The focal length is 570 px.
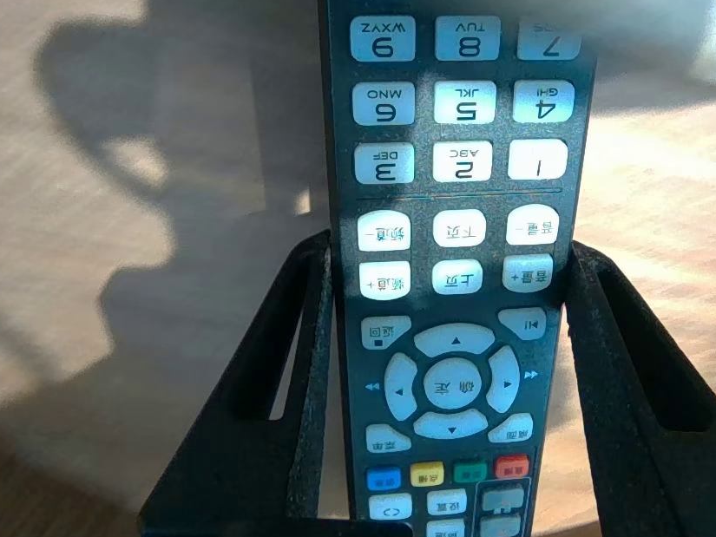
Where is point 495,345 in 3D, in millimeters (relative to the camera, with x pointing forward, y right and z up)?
(125, 31, -17)

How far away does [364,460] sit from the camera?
5.32 inches

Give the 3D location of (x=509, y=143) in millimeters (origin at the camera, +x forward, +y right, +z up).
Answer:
(111, 31, 25)

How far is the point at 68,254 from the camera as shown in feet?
0.488

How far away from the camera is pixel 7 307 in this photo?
0.153 meters

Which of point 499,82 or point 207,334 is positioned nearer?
point 499,82

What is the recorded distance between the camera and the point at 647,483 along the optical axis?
7.4 cm

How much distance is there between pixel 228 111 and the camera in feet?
0.446

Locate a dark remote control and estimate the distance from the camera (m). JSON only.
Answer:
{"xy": [456, 212], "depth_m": 0.115}

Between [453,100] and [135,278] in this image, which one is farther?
[135,278]

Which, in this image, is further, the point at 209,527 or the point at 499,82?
the point at 499,82

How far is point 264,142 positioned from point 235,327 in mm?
51

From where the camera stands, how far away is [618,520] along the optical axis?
0.086 meters

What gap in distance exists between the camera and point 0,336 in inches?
6.16

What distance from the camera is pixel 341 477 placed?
0.183 m

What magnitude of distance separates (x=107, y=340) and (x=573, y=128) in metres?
0.130

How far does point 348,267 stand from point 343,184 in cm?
1.8

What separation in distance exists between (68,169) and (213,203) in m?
0.034
